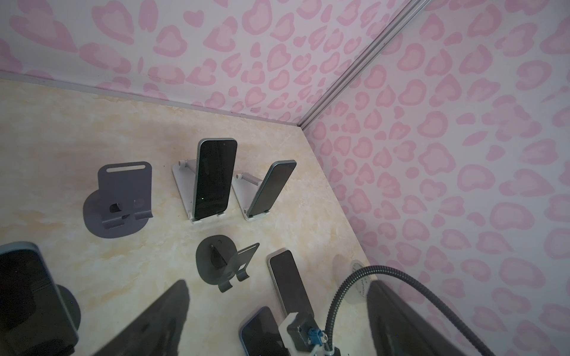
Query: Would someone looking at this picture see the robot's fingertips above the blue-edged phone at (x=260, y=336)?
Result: Yes.
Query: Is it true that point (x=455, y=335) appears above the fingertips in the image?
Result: No.
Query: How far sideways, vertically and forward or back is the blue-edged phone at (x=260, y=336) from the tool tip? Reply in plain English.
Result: Roughly 1.3 inches to the left, 12.0 inches down and 5.2 inches forward.
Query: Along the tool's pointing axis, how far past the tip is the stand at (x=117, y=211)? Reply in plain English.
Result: Around 6.4 inches forward.
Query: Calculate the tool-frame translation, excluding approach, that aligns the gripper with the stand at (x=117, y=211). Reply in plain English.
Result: The sideways and vertical offset from the gripper's axis to the stand at (x=117, y=211) is 8.7 inches to the left and 3.0 inches down.
